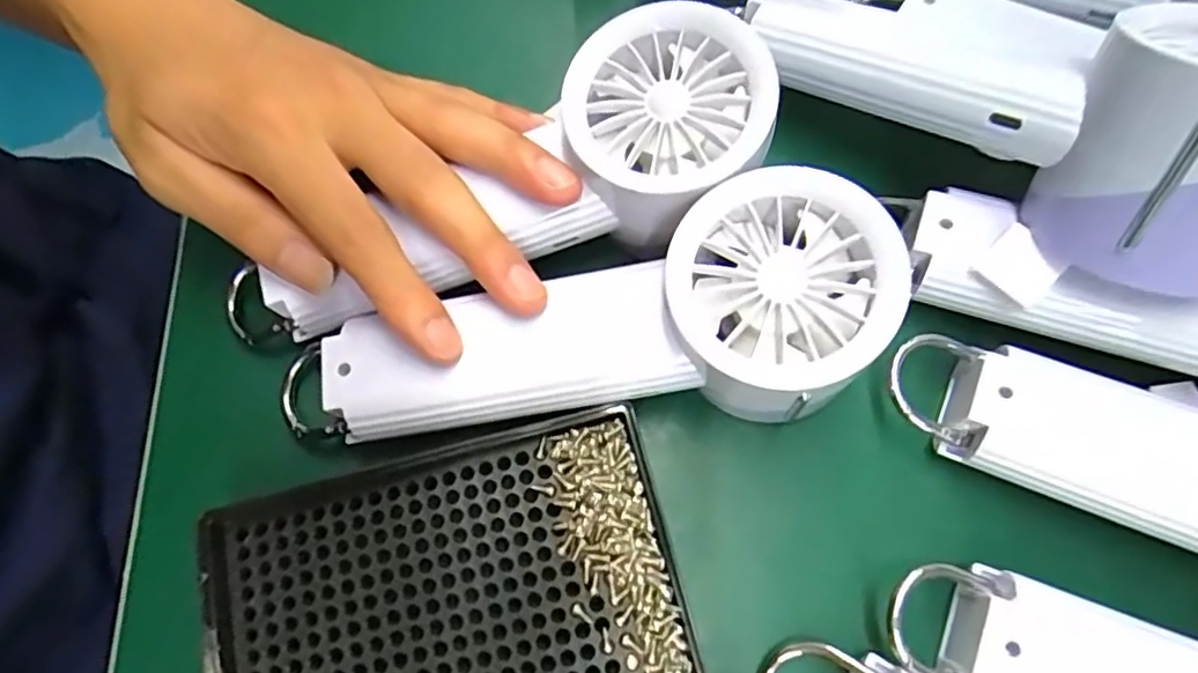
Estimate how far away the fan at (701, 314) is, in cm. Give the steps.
Opposite edges: (327, 433), (892, 220)
Real size ≈ 18.9 cm
Apparent size = sqrt((892 - 327)^2 + (433 - 220)^2) = 604 px
Focal length ≈ 670 px
Distance from the camera = focal length * real size / apparent size = 670 * 18.9 / 604 = 21.0 cm
